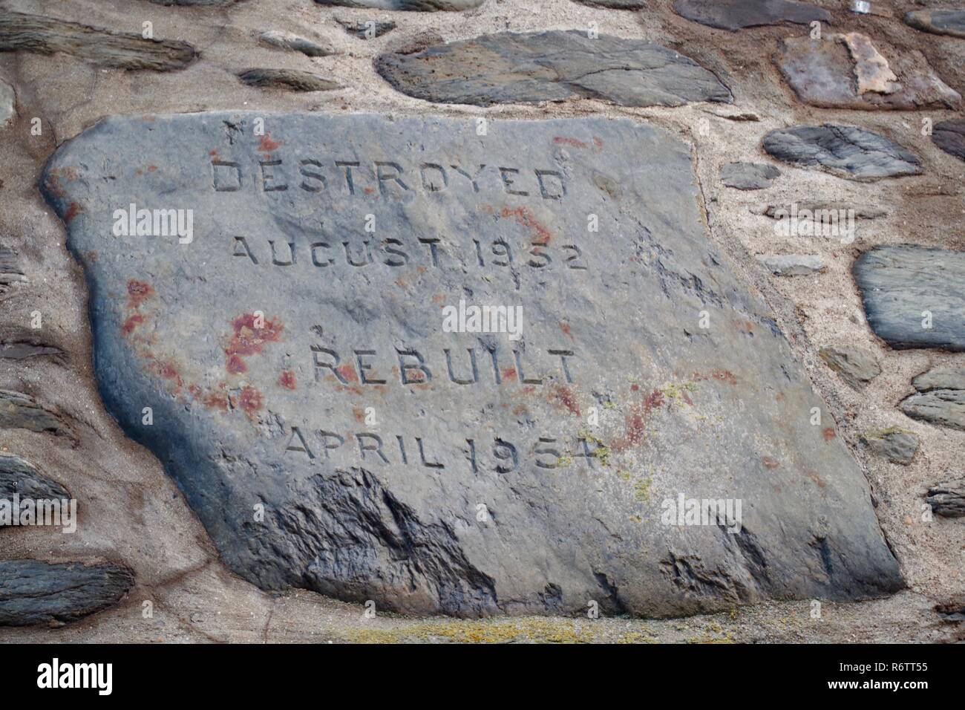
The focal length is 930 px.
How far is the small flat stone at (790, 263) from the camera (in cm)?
276.6
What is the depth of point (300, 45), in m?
2.973
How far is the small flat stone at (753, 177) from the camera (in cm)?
293.2
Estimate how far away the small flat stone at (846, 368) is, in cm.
261.7
